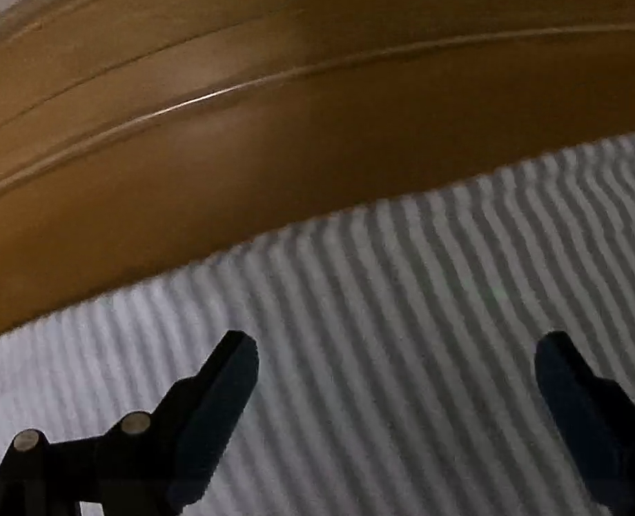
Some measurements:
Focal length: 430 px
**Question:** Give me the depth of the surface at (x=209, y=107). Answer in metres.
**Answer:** That's 0.211 m.

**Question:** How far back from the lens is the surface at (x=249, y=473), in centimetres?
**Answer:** Roughly 14.2 cm.

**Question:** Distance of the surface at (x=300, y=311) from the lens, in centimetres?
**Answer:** It's 16.4 cm away.

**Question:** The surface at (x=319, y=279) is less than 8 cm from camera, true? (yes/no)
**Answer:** no

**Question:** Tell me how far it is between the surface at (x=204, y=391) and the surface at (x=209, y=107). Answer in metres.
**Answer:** It comes to 0.162 m.

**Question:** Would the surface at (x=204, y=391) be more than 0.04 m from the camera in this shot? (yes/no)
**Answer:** yes

